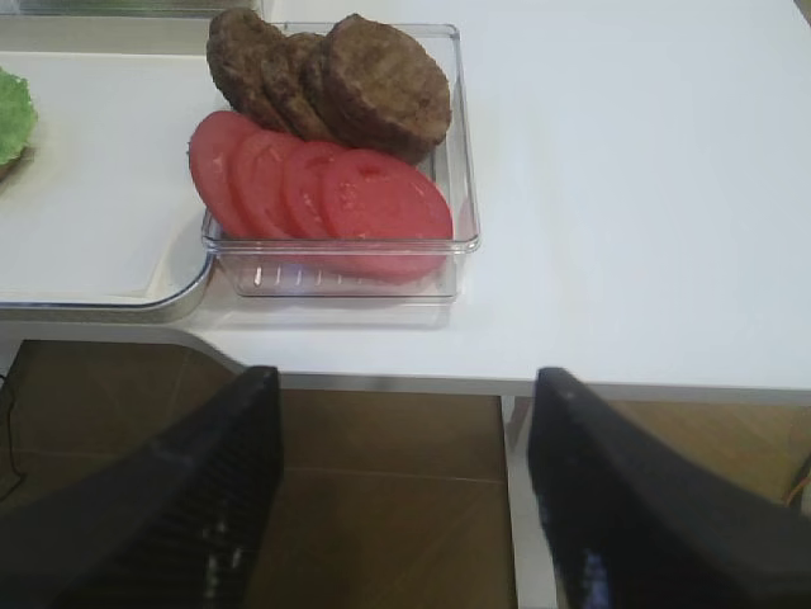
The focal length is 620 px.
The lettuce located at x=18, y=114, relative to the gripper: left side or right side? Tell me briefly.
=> left
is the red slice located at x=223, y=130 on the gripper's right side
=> No.
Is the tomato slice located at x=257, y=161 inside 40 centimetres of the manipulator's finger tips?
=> Yes.
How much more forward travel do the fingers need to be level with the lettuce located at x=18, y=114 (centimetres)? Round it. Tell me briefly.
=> 28 centimetres along the approach axis.
